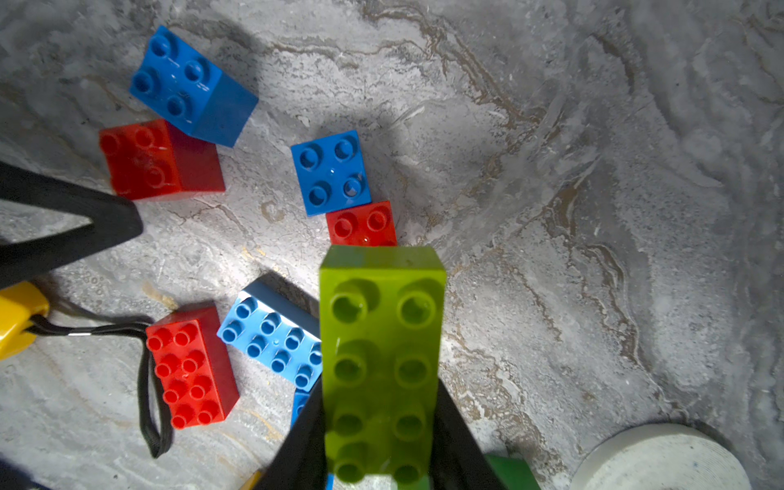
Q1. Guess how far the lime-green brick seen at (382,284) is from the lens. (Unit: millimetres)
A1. About 67 millimetres

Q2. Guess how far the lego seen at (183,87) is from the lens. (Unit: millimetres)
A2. About 122 millimetres

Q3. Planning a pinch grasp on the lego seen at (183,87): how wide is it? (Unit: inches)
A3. About 1.2 inches

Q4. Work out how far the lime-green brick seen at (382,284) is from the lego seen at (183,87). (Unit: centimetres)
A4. About 12.7 centimetres

